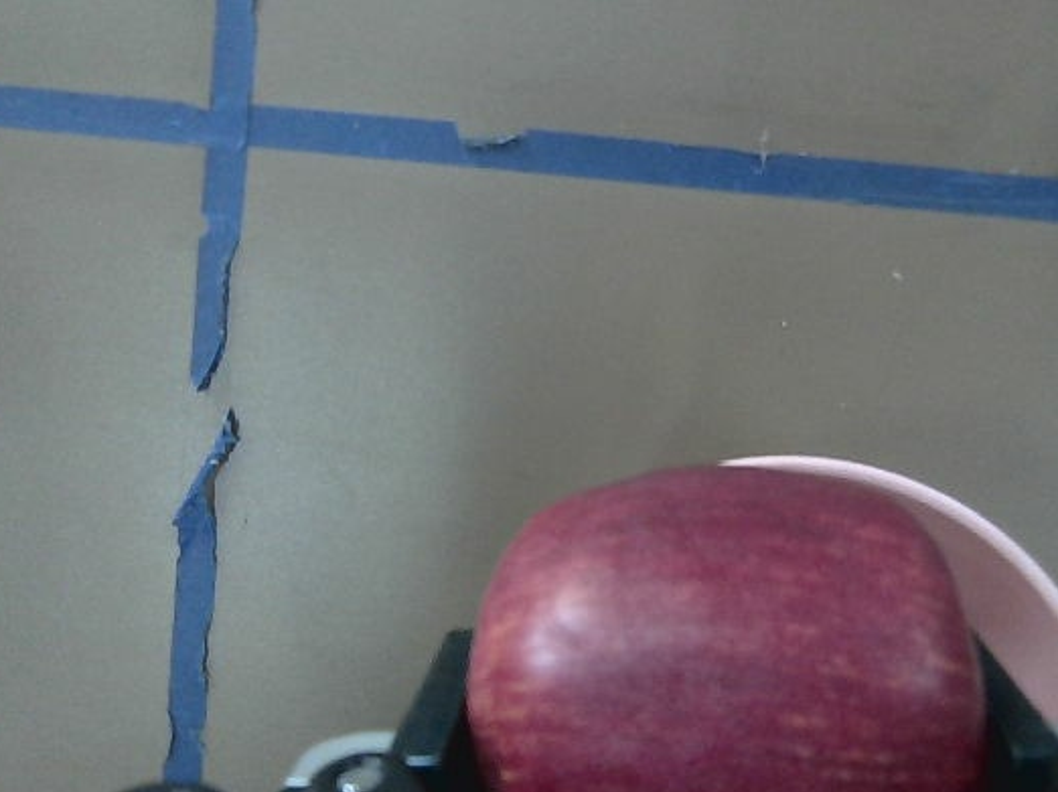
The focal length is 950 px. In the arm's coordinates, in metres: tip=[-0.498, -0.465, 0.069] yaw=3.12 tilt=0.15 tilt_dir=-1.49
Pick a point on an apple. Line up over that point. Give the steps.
Apple: pixel (726, 703)
Going straight down, the gripper lands at: (705, 678)
Error right in the picture ≈ 0.002 m
Error up in the picture ≈ 0.010 m, after correcting for the viewing angle (in raw pixels, the point is below the landing spot)
Picture right, in the arm's axes = (cos(yaw), sin(yaw)) = (cos(3.12), sin(3.12)) = (-1.000, 0.022)
Picture up, in the arm's axes = (-sin(yaw), cos(yaw)) = (-0.022, -1.000)
Move = error right * picture right + error up * picture up = 0.002 * (-1.000, 0.022) + 0.010 * (-0.022, -1.000) = (-0.002, -0.010) m
Goal = tip + move = (-0.498, -0.465) + (-0.002, -0.010) = (-0.500, -0.475) m
Length of the move = sqrt((-0.002)^2 + (-0.010)^2) = 0.010 m
Lined up before the move (within 0.02 m)? 0.010 < 0.02, so yes
